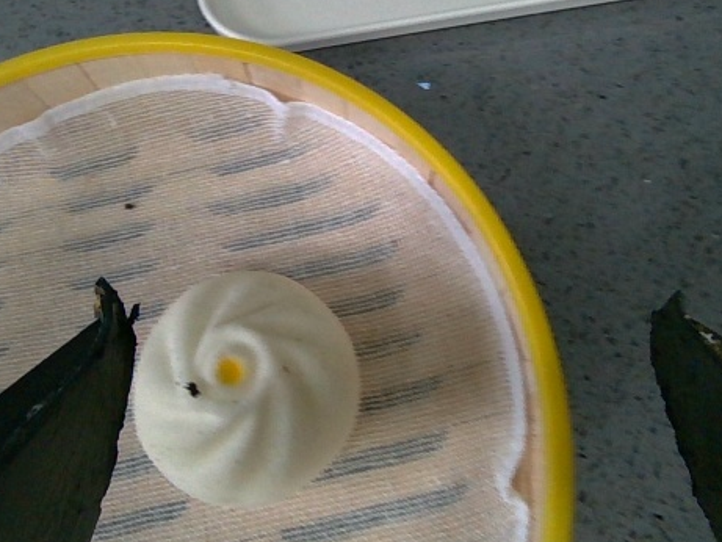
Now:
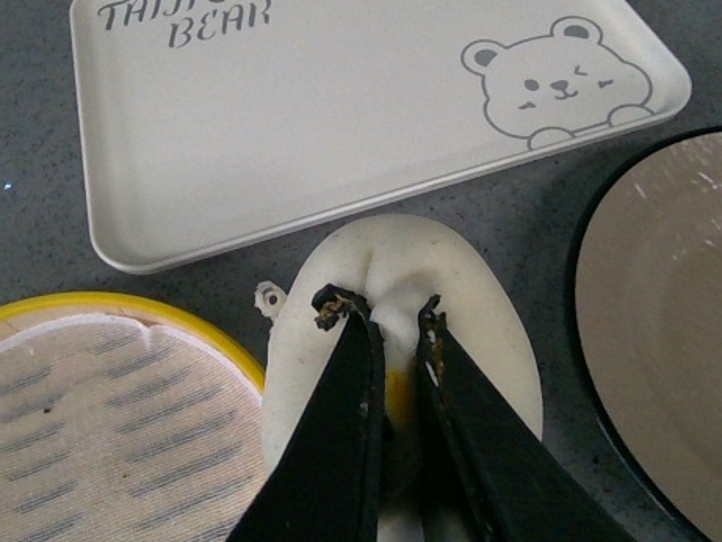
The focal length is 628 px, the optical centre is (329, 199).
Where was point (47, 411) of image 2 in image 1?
[130, 206]
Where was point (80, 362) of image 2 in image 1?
[180, 147]
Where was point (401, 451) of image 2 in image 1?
moved
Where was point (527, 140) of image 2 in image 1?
out of view
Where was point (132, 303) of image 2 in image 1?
[272, 58]
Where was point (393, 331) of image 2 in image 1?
moved
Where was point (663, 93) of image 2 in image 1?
out of view
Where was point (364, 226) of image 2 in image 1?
moved
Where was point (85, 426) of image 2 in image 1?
[181, 233]
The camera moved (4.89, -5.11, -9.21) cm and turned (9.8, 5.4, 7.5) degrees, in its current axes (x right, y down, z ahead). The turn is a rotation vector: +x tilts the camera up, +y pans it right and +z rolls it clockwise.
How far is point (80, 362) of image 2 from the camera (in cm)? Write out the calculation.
Match in image 1: (180, 147)
Lens distortion: small
Corrected for the turn = (180, 147) rotated by (-9.8, -5.4, -7.5) degrees = (117, 279)
Shift in y = 279 - 362 = -83 px
Pixels from centre = 279 - 199 = 80 px
Depth = (focal length · move down - pixels from centre · move ahead) / shift = (628 · (-5.11) - 80 · (-9.21)) / (-83) = (-3209.08 - (-736.8)) / (-83) = -2472.28 / (-83) = 29.8 cm
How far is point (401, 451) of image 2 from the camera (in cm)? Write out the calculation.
Match in image 1: it moved, so can't triangulate
Depth ≈ 8.3 cm
